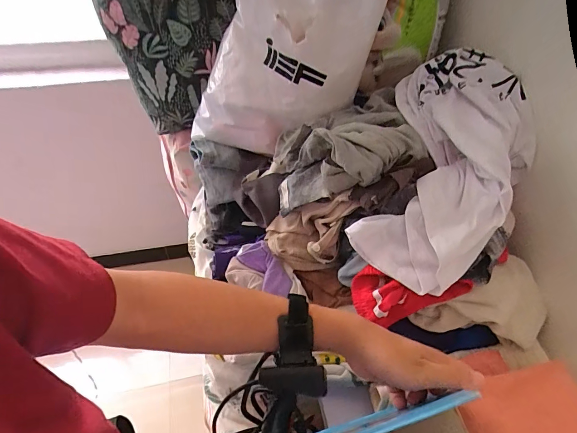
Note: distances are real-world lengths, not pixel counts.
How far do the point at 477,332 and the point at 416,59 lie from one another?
1.444 feet

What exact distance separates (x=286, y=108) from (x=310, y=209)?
167mm

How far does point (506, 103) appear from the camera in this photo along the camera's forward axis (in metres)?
0.498

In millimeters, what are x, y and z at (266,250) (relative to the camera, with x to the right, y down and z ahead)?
(-33, 51, 530)

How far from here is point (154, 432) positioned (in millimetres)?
808

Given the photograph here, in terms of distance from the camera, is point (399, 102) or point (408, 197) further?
point (399, 102)

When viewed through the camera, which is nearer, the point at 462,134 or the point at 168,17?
the point at 462,134

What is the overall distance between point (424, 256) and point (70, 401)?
39.8 centimetres

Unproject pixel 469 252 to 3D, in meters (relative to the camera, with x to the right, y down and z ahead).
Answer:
(0.221, 0.044, 0.436)

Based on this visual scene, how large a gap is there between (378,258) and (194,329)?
0.840ft

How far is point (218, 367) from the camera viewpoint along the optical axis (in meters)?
0.574

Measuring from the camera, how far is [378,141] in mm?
483

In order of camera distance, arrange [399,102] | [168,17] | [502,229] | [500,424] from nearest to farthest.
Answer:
[500,424] → [502,229] → [399,102] → [168,17]

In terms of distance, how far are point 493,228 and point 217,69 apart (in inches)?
18.78

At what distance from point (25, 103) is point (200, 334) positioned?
115.3cm

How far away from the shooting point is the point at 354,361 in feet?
1.221

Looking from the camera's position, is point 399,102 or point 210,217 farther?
point 210,217

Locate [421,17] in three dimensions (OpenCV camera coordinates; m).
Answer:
(0.207, -0.310, 0.555)

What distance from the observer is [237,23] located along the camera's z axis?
0.512m

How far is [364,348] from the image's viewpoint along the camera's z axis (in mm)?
362

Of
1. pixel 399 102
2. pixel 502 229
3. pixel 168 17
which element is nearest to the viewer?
pixel 502 229

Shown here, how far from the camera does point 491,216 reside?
438 millimetres

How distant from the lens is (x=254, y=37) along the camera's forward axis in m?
0.520
